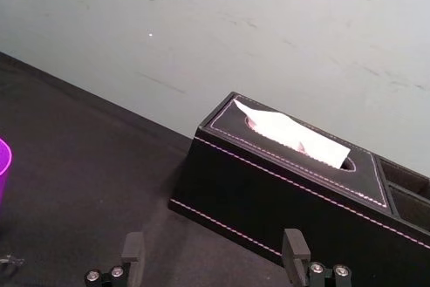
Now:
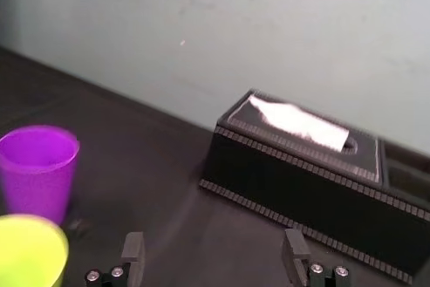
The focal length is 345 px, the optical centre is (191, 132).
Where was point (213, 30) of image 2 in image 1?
[186, 23]
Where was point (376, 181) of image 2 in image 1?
[383, 206]
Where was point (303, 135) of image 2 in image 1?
[298, 149]
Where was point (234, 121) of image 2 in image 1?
[217, 128]
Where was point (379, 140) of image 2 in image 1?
[375, 158]
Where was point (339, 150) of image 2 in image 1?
[338, 168]
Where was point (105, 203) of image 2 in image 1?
[49, 227]
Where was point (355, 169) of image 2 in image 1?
[359, 191]
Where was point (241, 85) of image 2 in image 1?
[215, 88]
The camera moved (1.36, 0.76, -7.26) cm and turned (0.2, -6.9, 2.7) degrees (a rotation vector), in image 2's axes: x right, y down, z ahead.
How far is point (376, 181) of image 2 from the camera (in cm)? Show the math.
In image 1: (383, 206)
Lens distortion: small
Without the rotation = (383, 206) rotated by (-0.2, 6.9, -2.7) degrees = (446, 202)
Parallax in x = 446 − 376 = 70 px
Pixels from centre = 446 − 191 = 255 px
Depth = (focal length × move right − pixels from centre × move ahead) ÷ parallax = (345 × 1.36 − 255 × (-7.26)) ÷ 70 = (469.2 − (-1851.3)) ÷ 70 = 2320.5 ÷ 70 = 33.1 cm
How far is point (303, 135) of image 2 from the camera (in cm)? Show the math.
In image 1: (298, 149)
Lens distortion: small
Without the rotation = (298, 149) rotated by (-0.2, 6.9, -2.7) degrees = (346, 145)
Parallax in x = 346 − 303 = 43 px
Pixels from centre = 346 − 191 = 155 px
Depth = (focal length × move right − pixels from centre × move ahead) ÷ parallax = (345 × 1.36 − 155 × (-7.26)) ÷ 43 = (469.2 − (-1125.3)) ÷ 43 = 1594.5 ÷ 43 = 37.1 cm
